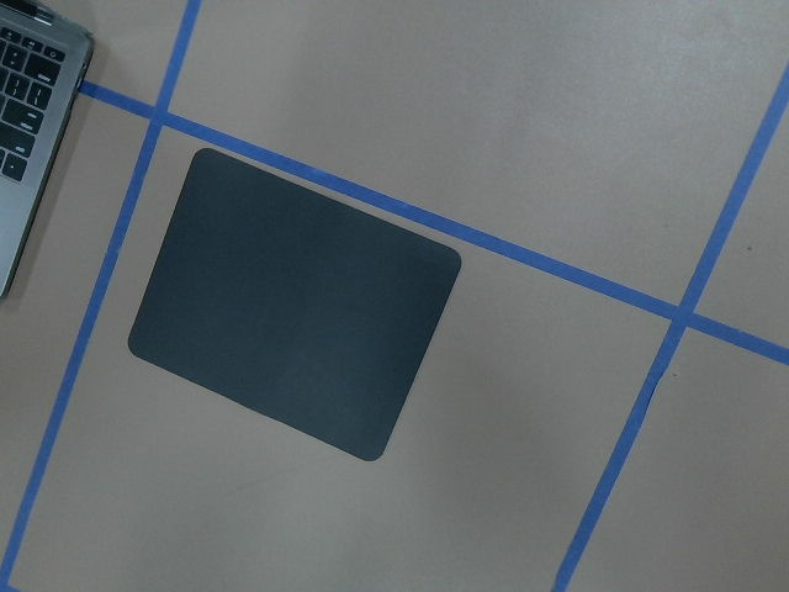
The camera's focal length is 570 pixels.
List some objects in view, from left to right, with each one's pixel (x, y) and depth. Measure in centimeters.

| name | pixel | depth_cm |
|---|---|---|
| gray laptop | [44, 57] | 41.4 |
| black mouse pad | [308, 311] | 41.0 |

